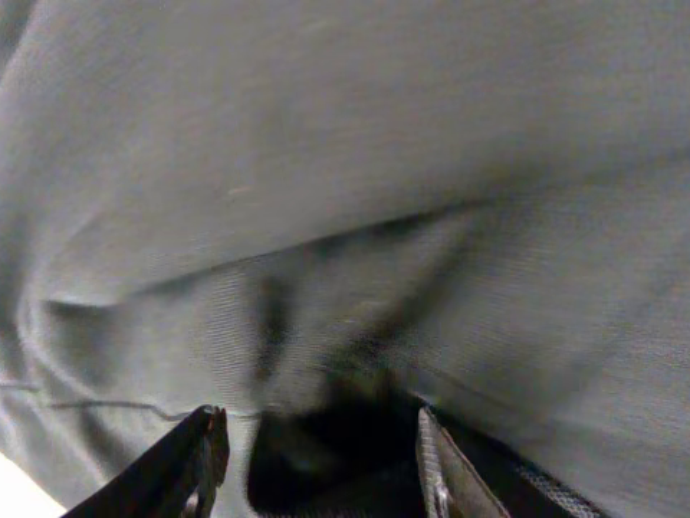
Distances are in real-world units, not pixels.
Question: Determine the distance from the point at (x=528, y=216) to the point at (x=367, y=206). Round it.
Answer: Roughly 3 cm.

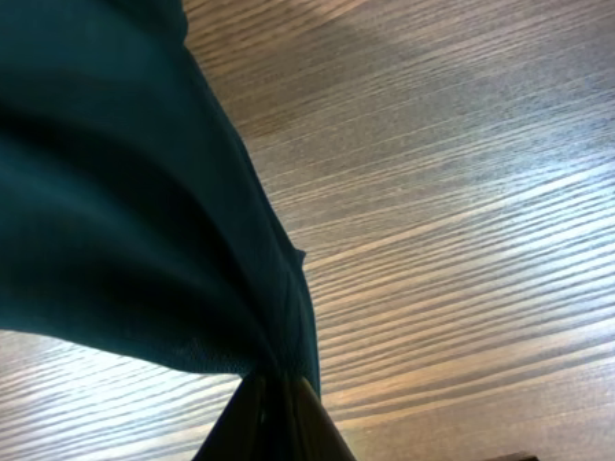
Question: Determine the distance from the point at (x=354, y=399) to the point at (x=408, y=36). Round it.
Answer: Roughly 24 cm.

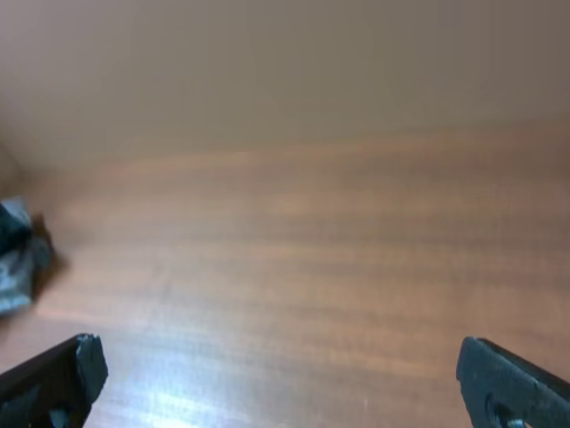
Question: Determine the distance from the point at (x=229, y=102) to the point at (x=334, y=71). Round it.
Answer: Roughly 19 cm.

